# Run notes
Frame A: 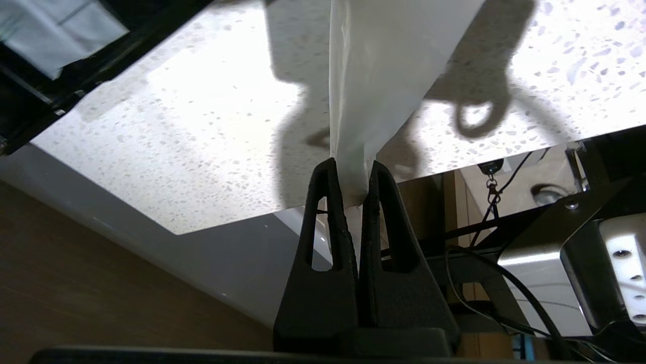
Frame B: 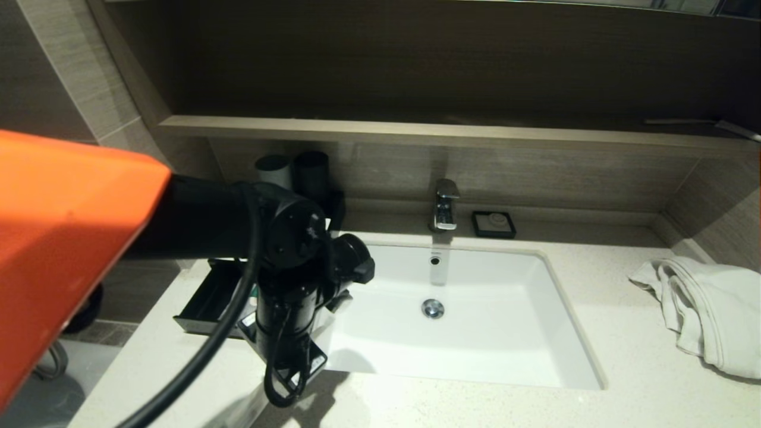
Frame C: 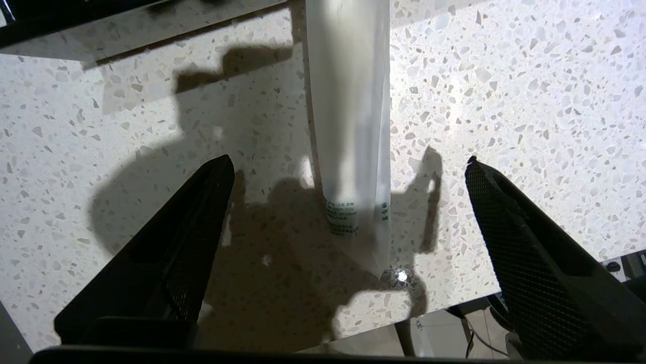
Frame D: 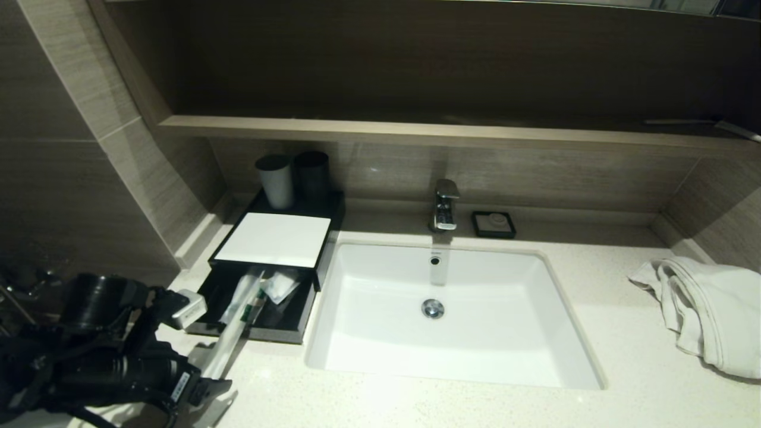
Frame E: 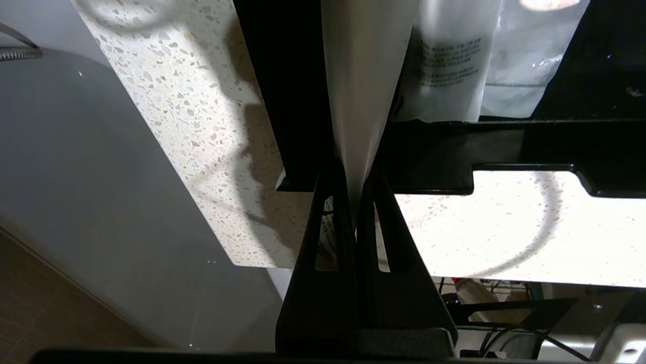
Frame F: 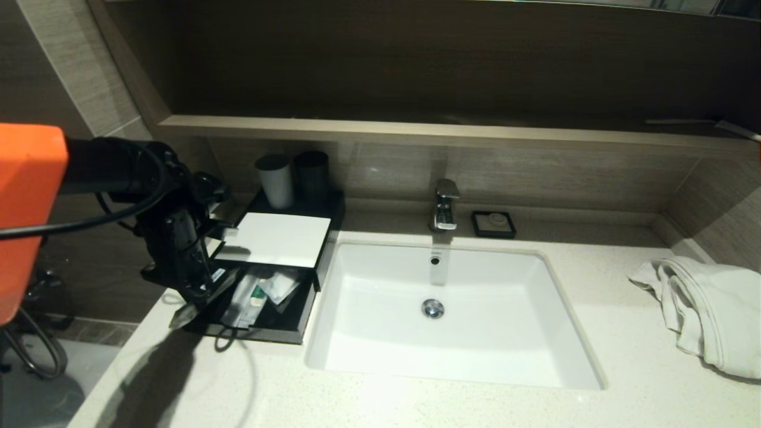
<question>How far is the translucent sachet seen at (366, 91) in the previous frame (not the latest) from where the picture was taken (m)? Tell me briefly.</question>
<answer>It's about 0.097 metres away.</answer>
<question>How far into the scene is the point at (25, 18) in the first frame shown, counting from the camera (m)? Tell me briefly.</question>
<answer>Depth: 0.154 metres.</answer>
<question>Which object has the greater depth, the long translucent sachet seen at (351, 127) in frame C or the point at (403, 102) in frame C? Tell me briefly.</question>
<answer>I think the point at (403, 102) in frame C.</answer>
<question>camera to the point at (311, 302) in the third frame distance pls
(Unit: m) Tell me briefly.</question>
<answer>Approximately 0.173 metres.</answer>
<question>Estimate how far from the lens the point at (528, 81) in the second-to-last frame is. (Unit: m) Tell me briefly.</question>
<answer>It's about 0.134 metres away.</answer>
